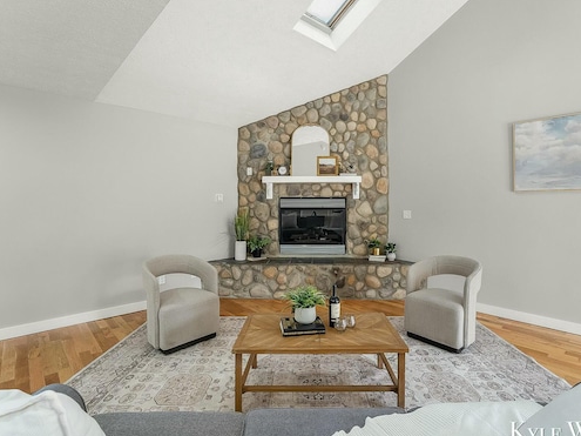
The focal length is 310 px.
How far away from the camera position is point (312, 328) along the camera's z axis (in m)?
2.08

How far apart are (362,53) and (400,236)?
8.13 feet

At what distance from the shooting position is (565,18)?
2.85 metres

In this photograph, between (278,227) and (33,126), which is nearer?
(33,126)

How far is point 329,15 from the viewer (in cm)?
342

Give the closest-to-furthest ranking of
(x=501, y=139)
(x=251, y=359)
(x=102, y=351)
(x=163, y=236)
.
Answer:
(x=251, y=359) → (x=102, y=351) → (x=501, y=139) → (x=163, y=236)

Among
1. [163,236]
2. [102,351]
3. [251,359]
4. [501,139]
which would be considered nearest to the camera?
[251,359]

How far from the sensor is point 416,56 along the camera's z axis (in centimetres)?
399

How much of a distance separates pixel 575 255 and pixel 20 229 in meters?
5.40

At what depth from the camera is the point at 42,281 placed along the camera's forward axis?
3.26m

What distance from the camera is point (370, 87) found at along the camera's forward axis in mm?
4419

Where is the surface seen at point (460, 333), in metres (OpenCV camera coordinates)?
(1.42, 0.95, 2.53)

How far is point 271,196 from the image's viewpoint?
462cm

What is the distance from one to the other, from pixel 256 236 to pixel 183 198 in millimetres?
1156

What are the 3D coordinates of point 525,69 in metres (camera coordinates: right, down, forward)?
(2.55, -1.60, 3.13)

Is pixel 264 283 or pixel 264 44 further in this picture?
pixel 264 283

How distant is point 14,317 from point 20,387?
1.12 metres

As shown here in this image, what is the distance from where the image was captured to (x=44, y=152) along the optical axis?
3.21 meters

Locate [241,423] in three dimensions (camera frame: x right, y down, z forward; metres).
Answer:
(-0.18, 0.75, 1.19)

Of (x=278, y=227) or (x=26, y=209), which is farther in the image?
(x=278, y=227)

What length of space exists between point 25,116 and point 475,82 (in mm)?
4789

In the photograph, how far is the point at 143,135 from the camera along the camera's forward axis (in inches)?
150

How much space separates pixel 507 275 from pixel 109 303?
14.5ft
